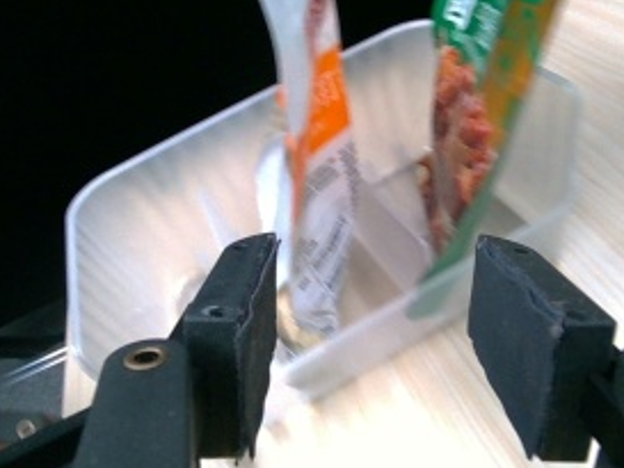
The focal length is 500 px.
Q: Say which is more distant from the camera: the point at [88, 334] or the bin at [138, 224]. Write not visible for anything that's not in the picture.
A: the bin at [138, 224]
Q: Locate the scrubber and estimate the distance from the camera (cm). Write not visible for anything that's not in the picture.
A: not visible
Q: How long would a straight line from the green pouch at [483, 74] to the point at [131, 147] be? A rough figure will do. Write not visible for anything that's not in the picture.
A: 88 cm
